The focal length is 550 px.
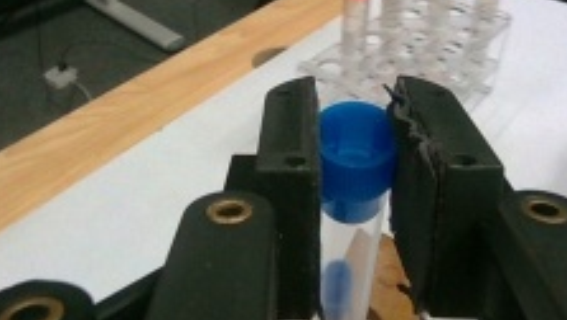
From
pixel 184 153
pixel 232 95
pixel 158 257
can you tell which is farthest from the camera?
pixel 232 95

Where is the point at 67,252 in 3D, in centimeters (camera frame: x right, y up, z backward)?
(-12.8, -5.4, -33.9)

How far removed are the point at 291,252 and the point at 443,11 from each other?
34.4 cm

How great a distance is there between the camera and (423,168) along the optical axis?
0.256 feet

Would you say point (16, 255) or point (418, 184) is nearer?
point (418, 184)

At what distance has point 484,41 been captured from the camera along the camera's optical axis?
376 millimetres

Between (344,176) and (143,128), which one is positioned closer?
(344,176)

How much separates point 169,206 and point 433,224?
303 mm

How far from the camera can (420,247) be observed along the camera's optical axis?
80mm

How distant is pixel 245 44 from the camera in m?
0.547

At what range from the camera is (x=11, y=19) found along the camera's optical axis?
6.020 feet

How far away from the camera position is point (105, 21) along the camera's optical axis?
1.803 meters

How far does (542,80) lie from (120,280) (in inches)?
14.40

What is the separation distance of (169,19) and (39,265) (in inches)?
63.07

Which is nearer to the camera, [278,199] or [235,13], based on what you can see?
[278,199]

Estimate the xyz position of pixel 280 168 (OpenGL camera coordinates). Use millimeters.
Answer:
(0, -1, -72)

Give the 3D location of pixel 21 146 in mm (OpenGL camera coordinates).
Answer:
(-206, 12, -442)

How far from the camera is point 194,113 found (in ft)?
1.430

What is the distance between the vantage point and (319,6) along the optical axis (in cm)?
60.4

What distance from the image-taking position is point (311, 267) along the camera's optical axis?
0.080 metres

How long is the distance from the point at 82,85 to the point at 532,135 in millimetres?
1368

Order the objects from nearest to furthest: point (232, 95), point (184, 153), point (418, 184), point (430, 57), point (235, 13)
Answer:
point (418, 184)
point (430, 57)
point (184, 153)
point (232, 95)
point (235, 13)

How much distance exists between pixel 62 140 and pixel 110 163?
7.6cm
